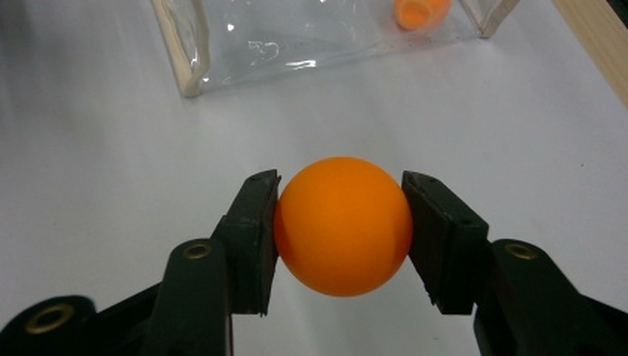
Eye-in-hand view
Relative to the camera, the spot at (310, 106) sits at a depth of 22.4 cm.
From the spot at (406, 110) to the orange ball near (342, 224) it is 18.6 cm.
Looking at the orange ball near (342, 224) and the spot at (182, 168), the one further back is the spot at (182, 168).
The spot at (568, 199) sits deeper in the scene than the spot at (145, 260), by 5.0 cm.
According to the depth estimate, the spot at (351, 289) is 7.1 cm from the camera.
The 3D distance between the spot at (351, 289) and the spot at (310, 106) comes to 17.0 cm.
